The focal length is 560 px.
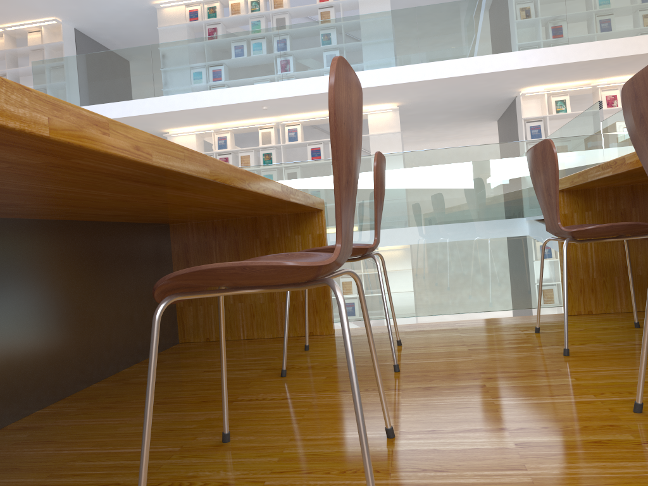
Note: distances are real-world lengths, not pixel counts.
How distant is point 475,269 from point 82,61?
727 cm

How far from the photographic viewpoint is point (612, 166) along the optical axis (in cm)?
180

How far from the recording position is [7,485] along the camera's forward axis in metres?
1.09

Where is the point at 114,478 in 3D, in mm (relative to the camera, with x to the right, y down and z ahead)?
(-403, 453, 1079)

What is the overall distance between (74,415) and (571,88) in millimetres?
7984

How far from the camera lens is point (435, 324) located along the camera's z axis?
2.54 m

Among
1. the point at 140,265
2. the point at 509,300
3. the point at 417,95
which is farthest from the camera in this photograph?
the point at 417,95

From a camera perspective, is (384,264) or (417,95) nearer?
(384,264)

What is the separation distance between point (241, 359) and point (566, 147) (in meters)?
1.71

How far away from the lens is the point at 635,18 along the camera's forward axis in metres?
6.83

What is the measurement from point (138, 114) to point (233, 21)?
236 centimetres

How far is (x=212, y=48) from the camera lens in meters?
7.65

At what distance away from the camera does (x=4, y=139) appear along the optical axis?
1.93 ft

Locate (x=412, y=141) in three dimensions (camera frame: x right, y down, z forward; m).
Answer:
(1.87, -2.14, 11.81)

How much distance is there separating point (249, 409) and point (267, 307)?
1089mm

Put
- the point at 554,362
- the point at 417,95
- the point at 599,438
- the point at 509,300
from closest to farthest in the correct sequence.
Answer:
the point at 599,438 < the point at 554,362 < the point at 509,300 < the point at 417,95

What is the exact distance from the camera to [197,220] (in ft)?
8.24

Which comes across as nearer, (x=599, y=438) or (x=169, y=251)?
(x=599, y=438)

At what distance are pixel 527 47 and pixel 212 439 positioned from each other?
277 inches

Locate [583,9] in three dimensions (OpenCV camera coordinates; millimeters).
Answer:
(3200, -2872, 6913)

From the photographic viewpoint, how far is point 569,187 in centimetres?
231

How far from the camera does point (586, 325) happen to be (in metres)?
2.23

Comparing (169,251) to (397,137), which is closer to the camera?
(169,251)
